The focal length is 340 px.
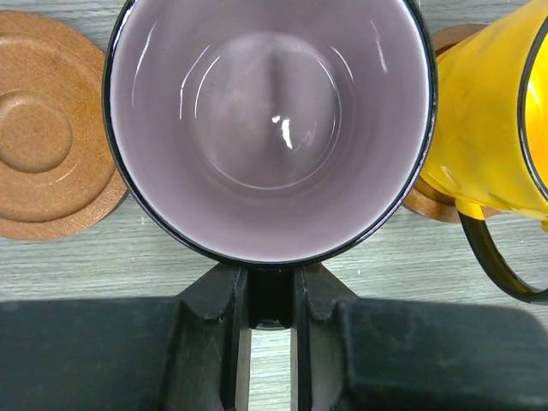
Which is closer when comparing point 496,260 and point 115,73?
point 115,73

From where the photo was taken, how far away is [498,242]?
0.692ft

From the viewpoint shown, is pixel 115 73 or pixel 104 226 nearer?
pixel 115 73

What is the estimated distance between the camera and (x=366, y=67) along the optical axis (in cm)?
10.4

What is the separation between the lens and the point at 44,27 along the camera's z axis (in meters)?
0.15

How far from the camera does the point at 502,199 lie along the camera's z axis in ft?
0.42

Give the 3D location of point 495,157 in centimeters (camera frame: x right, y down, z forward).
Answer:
(7.7, -1.7, 11.6)

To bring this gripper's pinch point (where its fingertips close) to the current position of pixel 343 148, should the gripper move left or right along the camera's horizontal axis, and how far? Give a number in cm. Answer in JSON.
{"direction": "right", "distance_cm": 2.7}

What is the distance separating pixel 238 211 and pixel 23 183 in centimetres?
12.9

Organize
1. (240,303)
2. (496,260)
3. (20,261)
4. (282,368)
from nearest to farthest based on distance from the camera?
1. (240,303)
2. (496,260)
3. (20,261)
4. (282,368)

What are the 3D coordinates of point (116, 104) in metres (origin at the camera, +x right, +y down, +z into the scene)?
(-0.041, -0.027, 0.087)

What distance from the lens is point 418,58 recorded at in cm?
8.8

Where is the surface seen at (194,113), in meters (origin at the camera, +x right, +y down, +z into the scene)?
(-0.028, -0.033, 0.117)

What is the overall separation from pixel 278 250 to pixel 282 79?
62 mm

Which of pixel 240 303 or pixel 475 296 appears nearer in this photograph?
pixel 240 303

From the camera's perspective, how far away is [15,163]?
0.548ft

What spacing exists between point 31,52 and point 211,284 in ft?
0.50

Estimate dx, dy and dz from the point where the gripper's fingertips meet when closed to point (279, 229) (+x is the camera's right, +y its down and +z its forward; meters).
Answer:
(0.004, -0.010, -0.045)

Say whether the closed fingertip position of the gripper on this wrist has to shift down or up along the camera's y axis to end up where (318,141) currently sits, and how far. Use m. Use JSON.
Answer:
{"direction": "up", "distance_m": 0.041}

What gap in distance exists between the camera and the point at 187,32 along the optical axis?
97 mm

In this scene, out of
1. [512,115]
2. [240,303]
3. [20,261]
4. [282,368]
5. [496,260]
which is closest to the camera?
[240,303]

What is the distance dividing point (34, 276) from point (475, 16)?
287 millimetres

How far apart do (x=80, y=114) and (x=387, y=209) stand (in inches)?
6.07

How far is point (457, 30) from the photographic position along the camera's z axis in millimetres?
178

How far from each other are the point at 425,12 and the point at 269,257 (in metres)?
0.17

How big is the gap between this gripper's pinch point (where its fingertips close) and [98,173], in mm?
96

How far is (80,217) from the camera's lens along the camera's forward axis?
171mm
